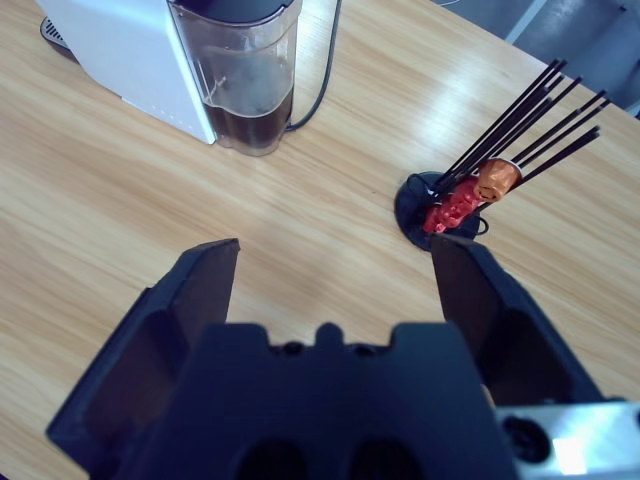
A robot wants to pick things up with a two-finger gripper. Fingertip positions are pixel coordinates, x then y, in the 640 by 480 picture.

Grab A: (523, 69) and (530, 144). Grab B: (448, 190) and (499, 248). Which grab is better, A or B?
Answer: A

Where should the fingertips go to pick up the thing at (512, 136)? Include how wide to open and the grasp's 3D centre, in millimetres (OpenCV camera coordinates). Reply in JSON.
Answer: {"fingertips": [[526, 78], [561, 168]], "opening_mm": 79, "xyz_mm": [161, -99, 219]}

